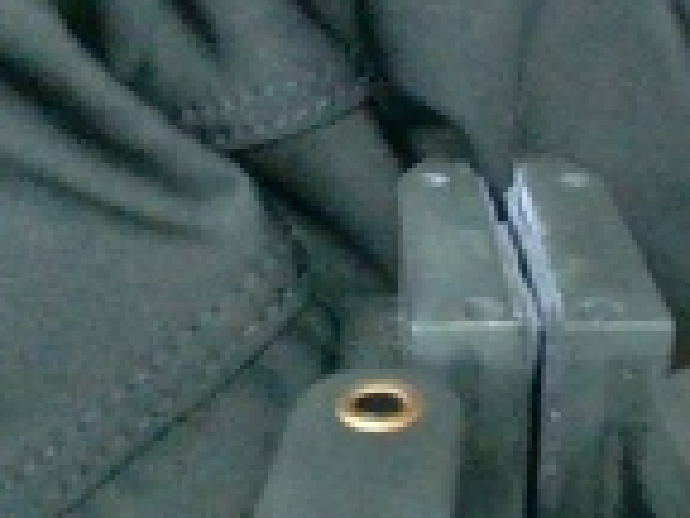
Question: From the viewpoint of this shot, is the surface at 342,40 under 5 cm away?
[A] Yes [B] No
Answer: [B]

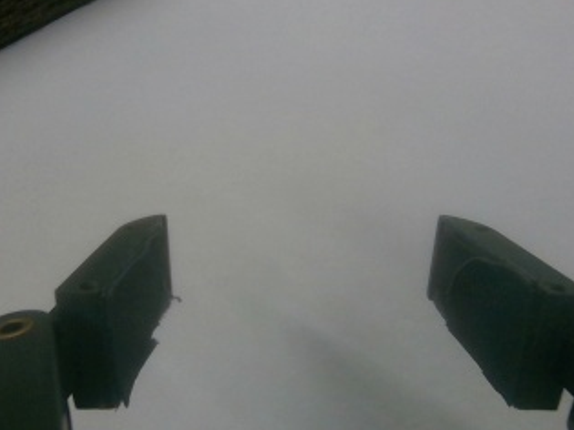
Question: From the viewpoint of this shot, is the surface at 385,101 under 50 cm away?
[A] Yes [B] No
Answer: [A]

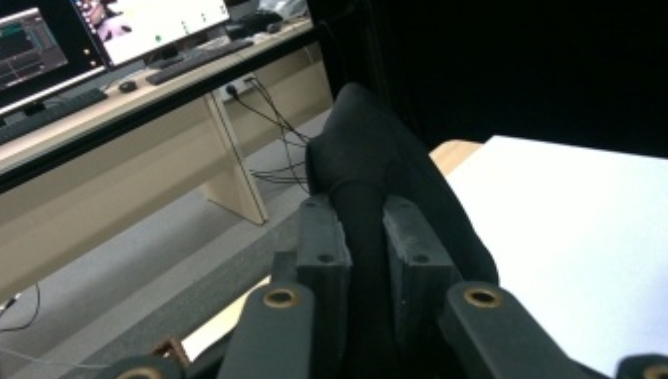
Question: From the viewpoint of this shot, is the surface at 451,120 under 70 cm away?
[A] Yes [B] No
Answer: [B]

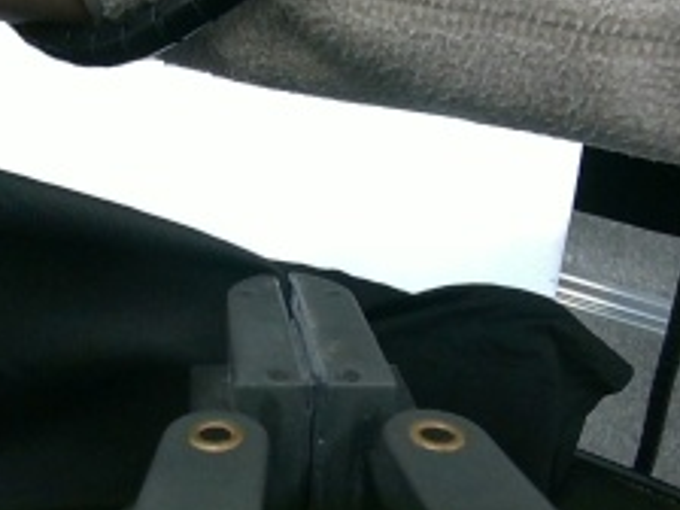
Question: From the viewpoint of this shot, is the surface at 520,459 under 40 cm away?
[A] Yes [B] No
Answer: [A]

